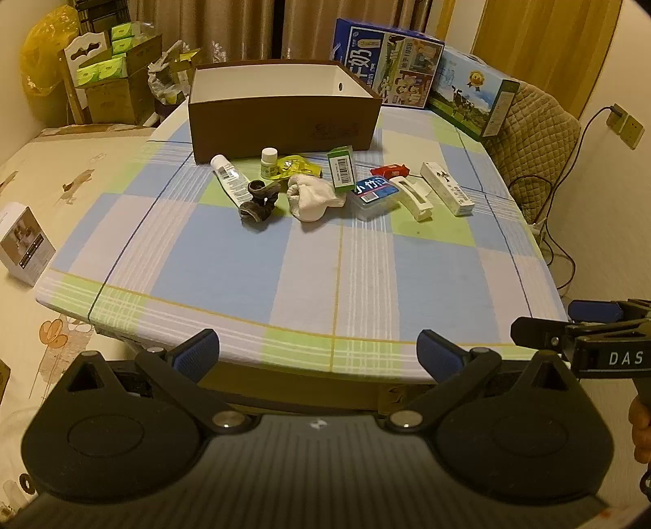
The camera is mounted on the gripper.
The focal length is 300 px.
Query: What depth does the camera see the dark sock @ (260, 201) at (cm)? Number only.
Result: 40.1
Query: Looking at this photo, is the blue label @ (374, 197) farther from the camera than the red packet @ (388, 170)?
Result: No.
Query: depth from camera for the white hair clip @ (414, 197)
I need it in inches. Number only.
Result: 18.1
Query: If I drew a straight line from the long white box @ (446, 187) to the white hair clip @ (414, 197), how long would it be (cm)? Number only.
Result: 9.0
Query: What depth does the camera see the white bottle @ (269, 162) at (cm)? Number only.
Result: 46.4
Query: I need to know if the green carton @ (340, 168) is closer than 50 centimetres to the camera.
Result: Yes.
